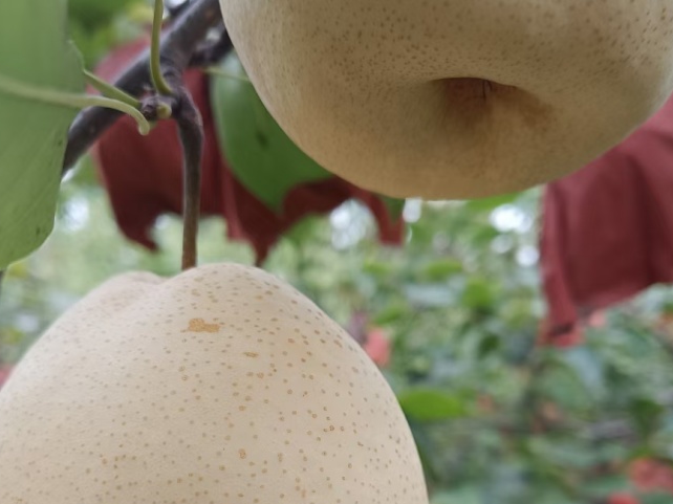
What is the depth value of the green leaf @ (257, 139)? Round it.
About 35 cm.
